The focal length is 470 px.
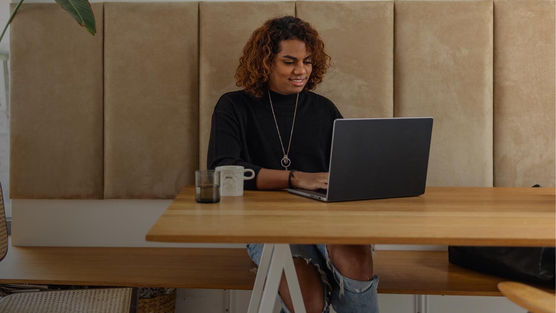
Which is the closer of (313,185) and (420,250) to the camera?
(313,185)

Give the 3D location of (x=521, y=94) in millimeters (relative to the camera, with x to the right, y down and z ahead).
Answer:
(1107, -279, 2125)

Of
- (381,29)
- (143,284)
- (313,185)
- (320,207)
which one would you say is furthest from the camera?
(381,29)

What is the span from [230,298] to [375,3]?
148 centimetres

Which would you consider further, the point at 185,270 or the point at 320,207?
the point at 185,270

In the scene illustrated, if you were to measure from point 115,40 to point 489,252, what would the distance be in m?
1.79

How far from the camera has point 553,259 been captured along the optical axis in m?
1.49

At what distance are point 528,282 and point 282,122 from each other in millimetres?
1035

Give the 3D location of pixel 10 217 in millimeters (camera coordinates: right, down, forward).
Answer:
(-1425, 326, 2498)

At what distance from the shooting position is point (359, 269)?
1299mm

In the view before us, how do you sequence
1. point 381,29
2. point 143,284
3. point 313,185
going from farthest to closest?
point 381,29, point 143,284, point 313,185

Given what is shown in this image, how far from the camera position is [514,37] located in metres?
2.12

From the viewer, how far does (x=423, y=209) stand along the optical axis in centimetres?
117

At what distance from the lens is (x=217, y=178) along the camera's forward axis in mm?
1255

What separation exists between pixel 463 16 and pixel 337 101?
68 centimetres

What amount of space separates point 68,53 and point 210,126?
2.39ft

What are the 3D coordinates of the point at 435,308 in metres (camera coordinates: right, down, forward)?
(0.72, 0.69, 2.12)

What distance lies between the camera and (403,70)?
7.02 ft

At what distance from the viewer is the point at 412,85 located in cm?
214

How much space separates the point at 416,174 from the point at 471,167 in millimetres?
908

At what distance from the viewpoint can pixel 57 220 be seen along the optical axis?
2.21 m

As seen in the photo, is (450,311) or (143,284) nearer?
(143,284)

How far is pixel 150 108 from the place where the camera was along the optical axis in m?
2.14
